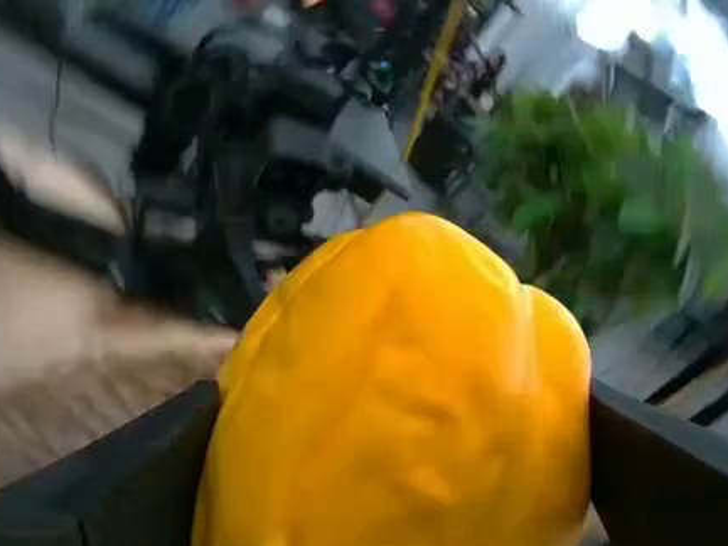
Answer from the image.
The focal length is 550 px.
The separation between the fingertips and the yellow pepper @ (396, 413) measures 2.5 centimeters.
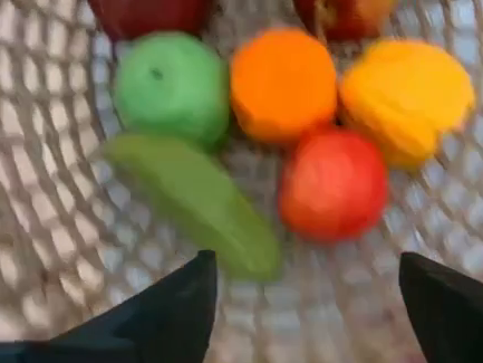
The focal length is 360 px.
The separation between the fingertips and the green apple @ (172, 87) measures 16.0 centimeters.
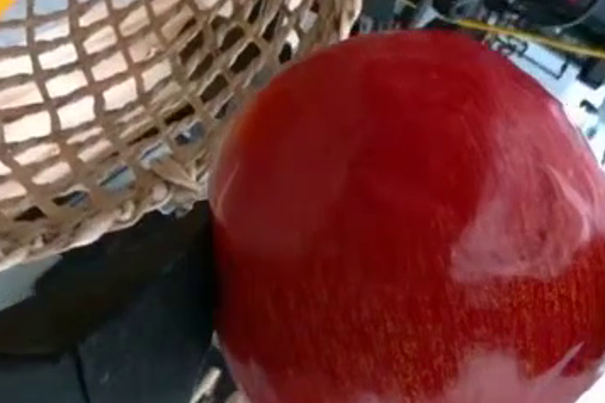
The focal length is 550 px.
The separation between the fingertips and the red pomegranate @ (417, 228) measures 2.9 centimeters.
